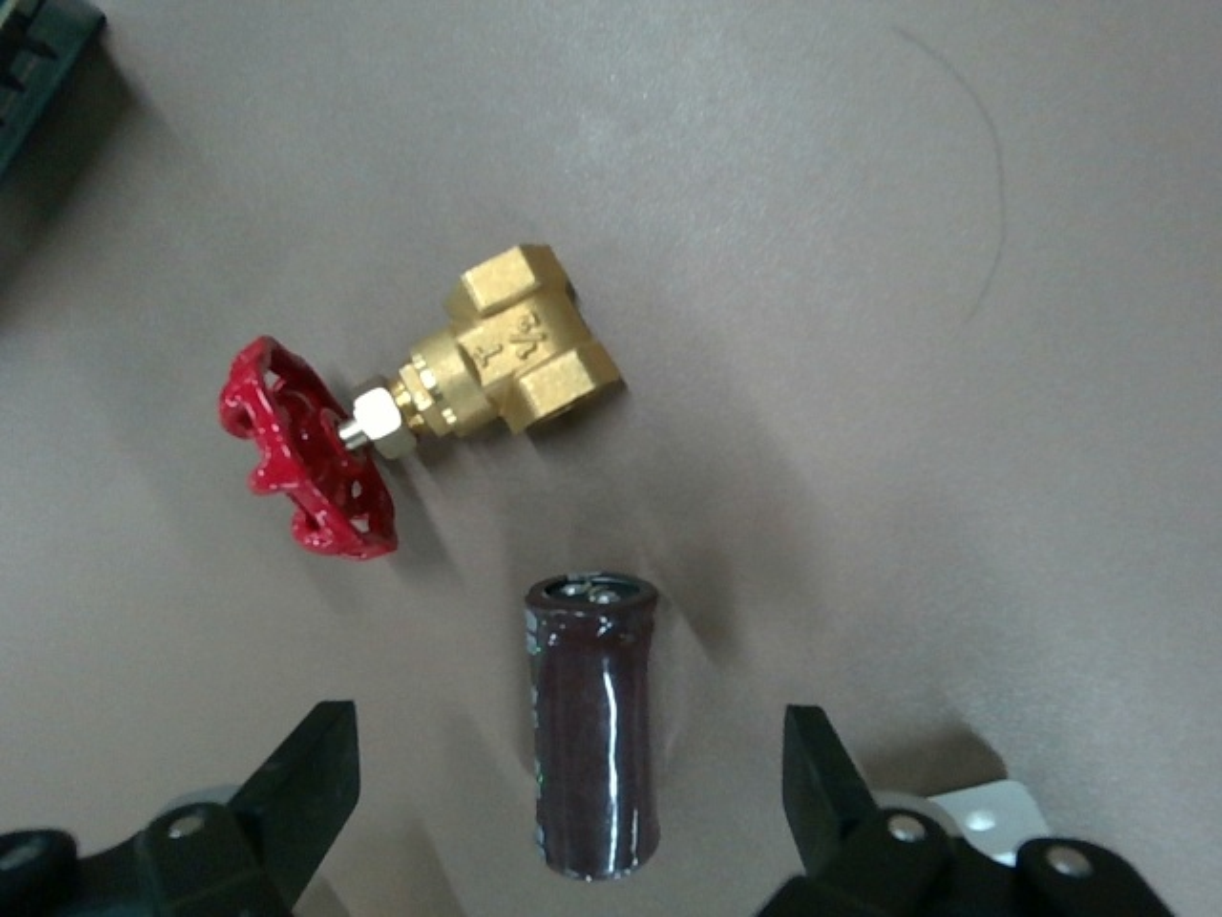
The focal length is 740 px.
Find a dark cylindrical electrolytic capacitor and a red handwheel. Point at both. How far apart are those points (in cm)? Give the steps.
Dark cylindrical electrolytic capacitor: pixel (596, 726), depth ≈ 15.7 cm
Red handwheel: pixel (293, 438), depth ≈ 14.5 cm
Difference across the image ≈ 8.5 cm
Depth difference = 15.7 − 14.5 = 1.2 cm
Distance = √(difference across the image² + depth difference²) = √(8.5² + 1.2²) = 8.6 cm
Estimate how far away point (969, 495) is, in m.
0.165
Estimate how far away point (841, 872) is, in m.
0.092
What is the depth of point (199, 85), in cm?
17.9
